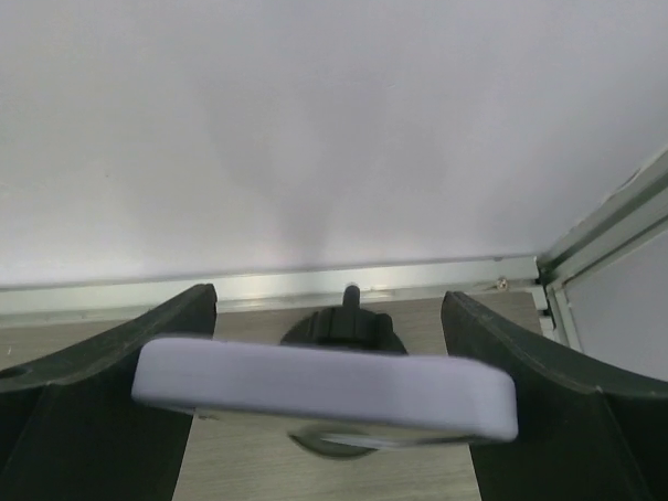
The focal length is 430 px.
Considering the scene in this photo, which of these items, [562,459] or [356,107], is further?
[356,107]

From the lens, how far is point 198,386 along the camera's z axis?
76mm

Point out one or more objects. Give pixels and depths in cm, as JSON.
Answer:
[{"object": "flat panel", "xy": [322, 387], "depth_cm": 7.3}]

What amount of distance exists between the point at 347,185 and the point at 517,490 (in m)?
0.204

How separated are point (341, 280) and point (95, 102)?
9.58 inches

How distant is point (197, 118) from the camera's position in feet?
0.656

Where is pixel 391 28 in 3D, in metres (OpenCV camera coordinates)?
(0.022, -0.085, 0.163)

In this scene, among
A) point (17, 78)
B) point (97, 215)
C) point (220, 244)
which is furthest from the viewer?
point (220, 244)

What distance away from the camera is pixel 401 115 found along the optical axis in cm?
21.1

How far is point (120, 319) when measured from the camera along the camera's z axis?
0.357m

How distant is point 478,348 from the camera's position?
0.110 meters

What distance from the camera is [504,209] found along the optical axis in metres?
0.315

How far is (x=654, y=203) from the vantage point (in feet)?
0.916

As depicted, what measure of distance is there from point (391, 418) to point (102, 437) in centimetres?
5.3

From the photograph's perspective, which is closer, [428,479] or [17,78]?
[17,78]

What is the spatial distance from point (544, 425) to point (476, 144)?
0.624 feet

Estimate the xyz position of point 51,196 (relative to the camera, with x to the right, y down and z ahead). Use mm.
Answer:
(-163, -31, 247)

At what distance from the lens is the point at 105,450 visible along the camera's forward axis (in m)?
0.080
